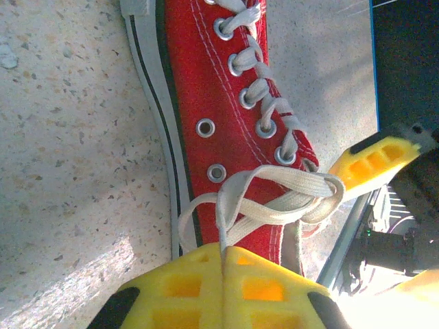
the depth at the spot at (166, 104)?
12.2 centimeters
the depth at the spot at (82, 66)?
11.1 centimeters
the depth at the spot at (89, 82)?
11.3 centimeters
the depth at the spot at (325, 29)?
33.8 centimeters
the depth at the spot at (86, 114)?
11.3 centimeters
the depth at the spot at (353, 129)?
44.4 centimeters
